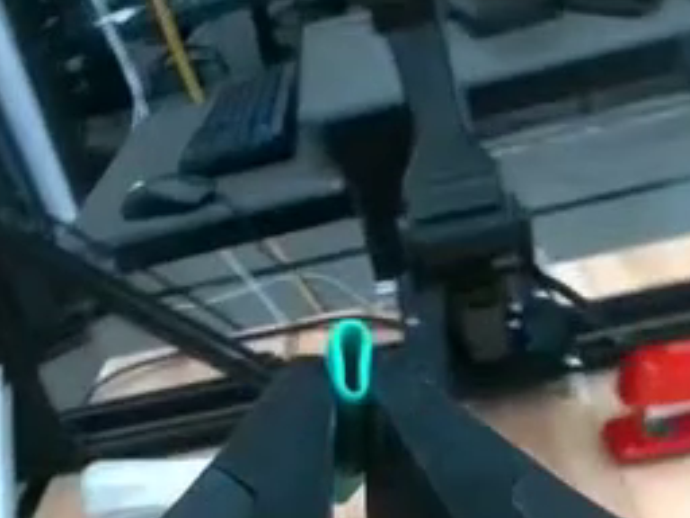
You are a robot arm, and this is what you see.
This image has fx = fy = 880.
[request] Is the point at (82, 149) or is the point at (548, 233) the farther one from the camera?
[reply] point at (82, 149)
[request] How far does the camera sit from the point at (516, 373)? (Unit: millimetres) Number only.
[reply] 635
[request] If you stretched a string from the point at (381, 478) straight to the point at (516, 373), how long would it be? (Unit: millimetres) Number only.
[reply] 561
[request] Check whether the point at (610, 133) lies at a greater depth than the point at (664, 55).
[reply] Yes.
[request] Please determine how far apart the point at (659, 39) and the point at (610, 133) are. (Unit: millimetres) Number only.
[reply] 2551
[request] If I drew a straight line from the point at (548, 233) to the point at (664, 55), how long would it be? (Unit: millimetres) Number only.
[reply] 1803
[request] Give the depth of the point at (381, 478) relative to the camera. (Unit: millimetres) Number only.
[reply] 89
